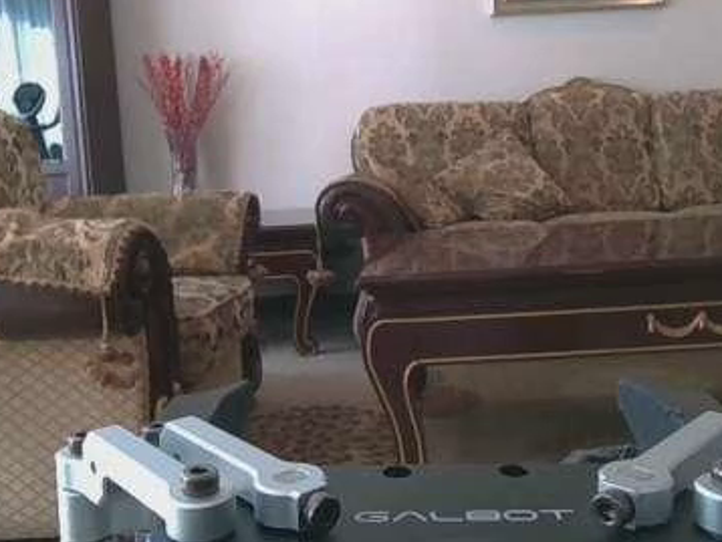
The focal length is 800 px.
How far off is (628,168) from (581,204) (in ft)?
0.846

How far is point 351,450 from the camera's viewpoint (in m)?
2.093

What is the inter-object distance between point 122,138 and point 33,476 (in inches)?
97.48

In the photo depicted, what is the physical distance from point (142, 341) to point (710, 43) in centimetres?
308.0

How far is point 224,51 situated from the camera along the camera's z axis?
3698mm

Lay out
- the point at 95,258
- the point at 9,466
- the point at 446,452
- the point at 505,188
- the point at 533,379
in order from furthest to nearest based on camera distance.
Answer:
the point at 505,188
the point at 533,379
the point at 446,452
the point at 9,466
the point at 95,258

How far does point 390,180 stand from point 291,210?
60.9 cm

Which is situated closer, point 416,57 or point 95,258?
point 95,258

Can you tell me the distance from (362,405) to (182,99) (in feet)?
5.987

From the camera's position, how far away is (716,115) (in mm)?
3289

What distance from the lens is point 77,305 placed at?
141.4 centimetres

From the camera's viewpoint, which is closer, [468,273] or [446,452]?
[468,273]

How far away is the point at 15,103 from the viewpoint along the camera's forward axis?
11.208ft

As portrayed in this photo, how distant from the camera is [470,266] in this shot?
1696 millimetres

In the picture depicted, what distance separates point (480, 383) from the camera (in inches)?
101.30

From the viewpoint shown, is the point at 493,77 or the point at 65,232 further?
the point at 493,77

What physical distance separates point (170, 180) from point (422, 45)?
1.323 m

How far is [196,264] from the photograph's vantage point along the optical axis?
226.8cm

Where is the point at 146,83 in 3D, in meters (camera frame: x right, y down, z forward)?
(-1.011, -0.887, 3.745)

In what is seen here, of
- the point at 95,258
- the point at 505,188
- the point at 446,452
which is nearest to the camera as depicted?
the point at 95,258

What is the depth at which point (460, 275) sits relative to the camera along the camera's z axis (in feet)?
5.479

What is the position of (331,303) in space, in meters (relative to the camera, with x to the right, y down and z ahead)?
(-0.129, 0.142, 3.626)

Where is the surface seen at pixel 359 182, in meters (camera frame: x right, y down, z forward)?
(-0.002, -0.321, 2.860)
